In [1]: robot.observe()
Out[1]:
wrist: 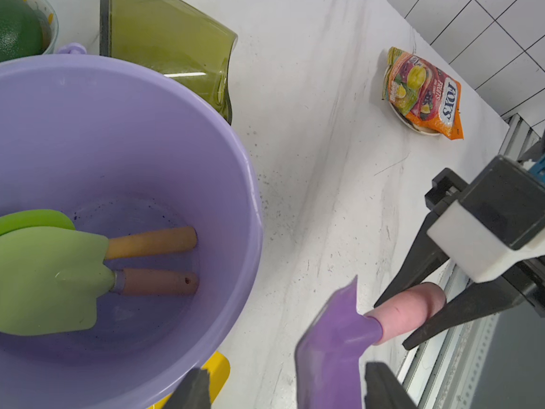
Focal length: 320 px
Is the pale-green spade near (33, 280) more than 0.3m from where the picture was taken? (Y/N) N
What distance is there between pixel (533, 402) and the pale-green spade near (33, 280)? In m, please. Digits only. 0.625
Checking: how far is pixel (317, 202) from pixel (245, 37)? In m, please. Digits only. 0.270
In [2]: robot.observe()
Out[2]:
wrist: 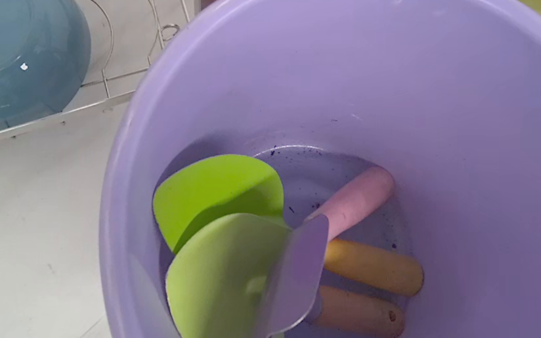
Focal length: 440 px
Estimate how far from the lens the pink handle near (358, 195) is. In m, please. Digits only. 0.300
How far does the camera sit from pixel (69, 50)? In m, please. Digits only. 0.264
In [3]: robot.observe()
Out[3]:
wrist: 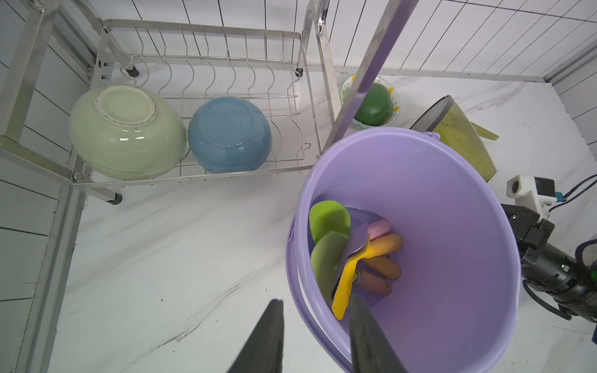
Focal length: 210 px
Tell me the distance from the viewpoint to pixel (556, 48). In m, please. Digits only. 0.530
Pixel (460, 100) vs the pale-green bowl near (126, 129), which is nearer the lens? pale-green bowl near (126, 129)
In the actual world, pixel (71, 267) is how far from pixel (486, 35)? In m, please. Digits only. 0.852
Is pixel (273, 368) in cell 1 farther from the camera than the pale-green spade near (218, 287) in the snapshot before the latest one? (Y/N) Y
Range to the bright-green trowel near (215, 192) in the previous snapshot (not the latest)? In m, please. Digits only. 0.225
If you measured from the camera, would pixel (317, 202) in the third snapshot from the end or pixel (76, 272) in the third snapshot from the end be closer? pixel (76, 272) in the third snapshot from the end
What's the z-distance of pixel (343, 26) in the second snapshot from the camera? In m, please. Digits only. 0.210
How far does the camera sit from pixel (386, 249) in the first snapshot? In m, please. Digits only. 0.462
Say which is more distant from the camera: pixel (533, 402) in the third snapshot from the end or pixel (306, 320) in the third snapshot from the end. pixel (533, 402) in the third snapshot from the end
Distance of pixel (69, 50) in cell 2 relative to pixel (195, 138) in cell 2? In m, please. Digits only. 0.112
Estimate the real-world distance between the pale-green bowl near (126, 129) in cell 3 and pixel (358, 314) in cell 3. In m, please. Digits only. 0.275
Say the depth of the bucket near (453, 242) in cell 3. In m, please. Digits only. 0.251
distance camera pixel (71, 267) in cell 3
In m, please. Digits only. 0.271
